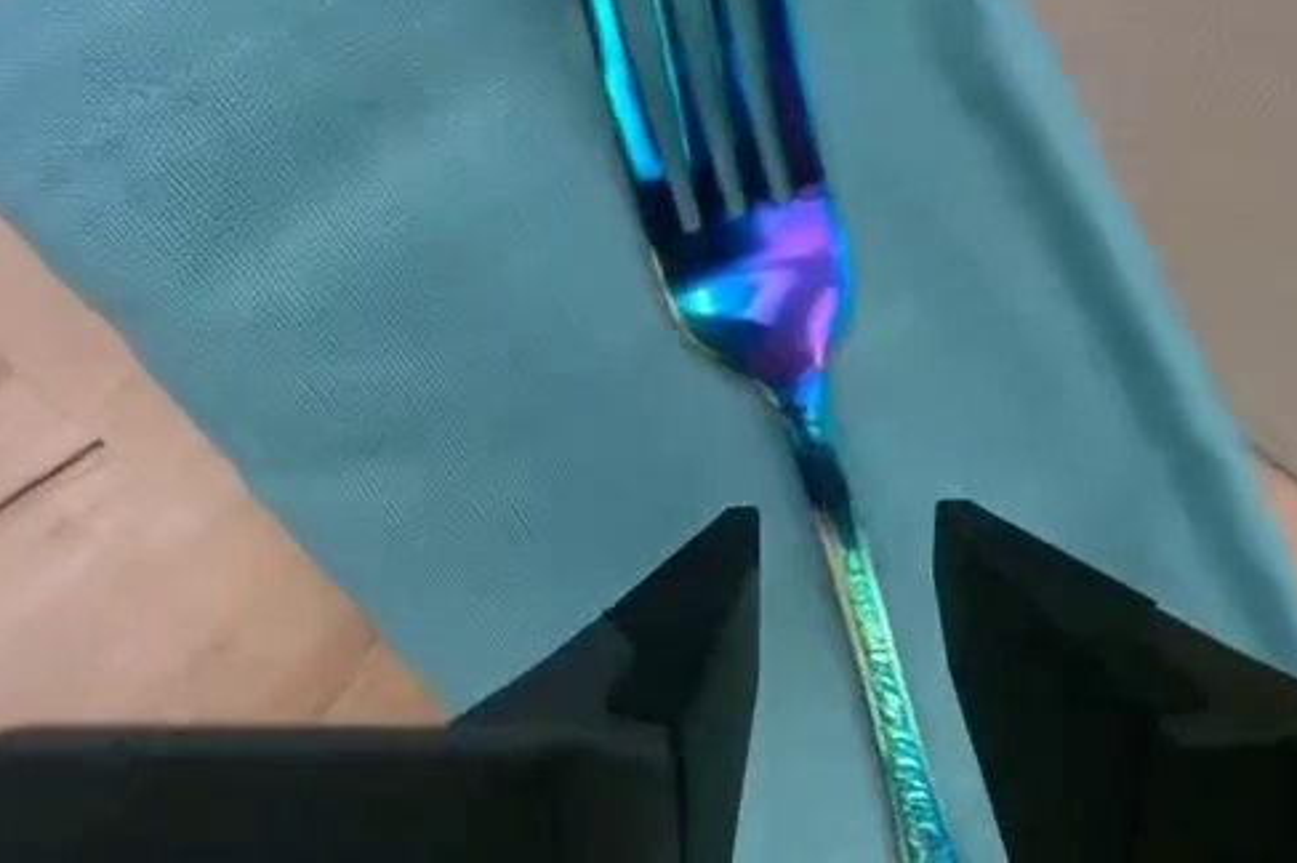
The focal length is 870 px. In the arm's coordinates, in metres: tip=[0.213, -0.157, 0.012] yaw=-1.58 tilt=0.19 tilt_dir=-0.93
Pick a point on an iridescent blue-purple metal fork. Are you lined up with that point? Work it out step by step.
Iridescent blue-purple metal fork: pixel (765, 281)
Spot straight below the gripper: (822, 494)
Offset right in the image ≈ -0.008 m
Offset up in the image ≈ 0.031 m
Image right, in the arm's axes = (cos(yaw), sin(yaw)) = (cos(-1.58), sin(-1.58)) = (-0.009, -1.000)
Image up, in the arm's axes = (-sin(yaw), cos(yaw)) = (1.000, -0.009)
Move = offset right × image right + offset up × image up = -0.008 × (-0.009, -1.000) + 0.031 × (1.000, -0.009) = (0.031, 0.008) m
Goal = tip + move = (0.213, -0.157) + (0.031, 0.008) = (0.244, -0.149) m
Length of the move = √(0.031² + 0.008²) = 0.032 m
Lined up (within 0.02 m)? 0.032 ≥ 0.02, so no
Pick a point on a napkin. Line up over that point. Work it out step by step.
Napkin: pixel (395, 254)
Spot straight below the gripper: (822, 494)
Offset right in the image ≈ -0.057 m
Offset up in the image ≈ 0.035 m
Image right, in the arm's axes = (cos(yaw), sin(yaw)) = (cos(-1.58), sin(-1.58)) = (-0.009, -1.000)
Image up, in the arm's axes = (-sin(yaw), cos(yaw)) = (1.000, -0.009)
Move = offset right × image right + offset up × image up = -0.057 × (-0.009, -1.000) + 0.035 × (1.000, -0.009) = (0.036, 0.057) m
Goal = tip + move = (0.213, -0.157) + (0.036, 0.057) = (0.249, -0.100) m
Length of the move = √(0.036² + 0.057²) = 0.067 m
Already lined up (within 0.02 m)? 0.067 ≥ 0.02, so no
